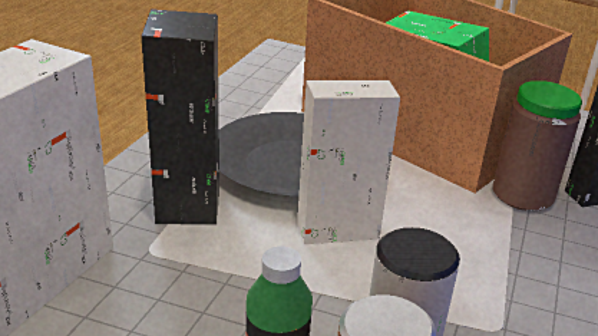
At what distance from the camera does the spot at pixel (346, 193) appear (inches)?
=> 29.7 in from the camera.
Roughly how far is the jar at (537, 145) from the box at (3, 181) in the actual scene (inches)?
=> Around 21.9 in.
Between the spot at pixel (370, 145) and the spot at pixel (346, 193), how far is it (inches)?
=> 2.4 in
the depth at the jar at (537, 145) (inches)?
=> Maybe 31.9 in.
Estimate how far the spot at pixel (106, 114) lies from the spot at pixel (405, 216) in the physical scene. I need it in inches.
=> My estimate is 67.1 in.
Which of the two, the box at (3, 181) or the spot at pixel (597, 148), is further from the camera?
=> The spot at pixel (597, 148) lies farther out.
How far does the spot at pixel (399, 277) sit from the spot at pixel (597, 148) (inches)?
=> It comes to 15.9 in.
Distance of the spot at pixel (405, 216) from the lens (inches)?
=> Somewhere near 33.0 in.
